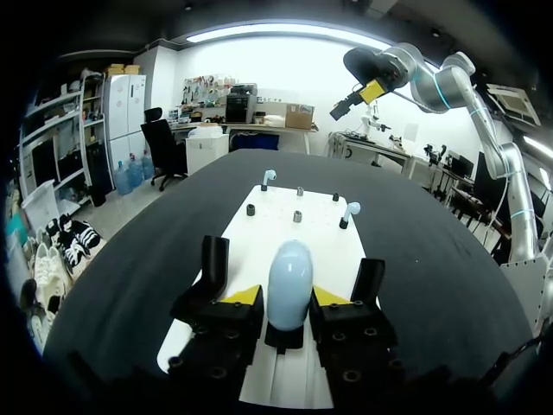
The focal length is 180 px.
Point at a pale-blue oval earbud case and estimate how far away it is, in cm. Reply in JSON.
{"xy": [289, 286], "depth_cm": 8.7}
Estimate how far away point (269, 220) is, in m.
0.226
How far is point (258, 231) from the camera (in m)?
0.205
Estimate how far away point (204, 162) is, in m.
1.991
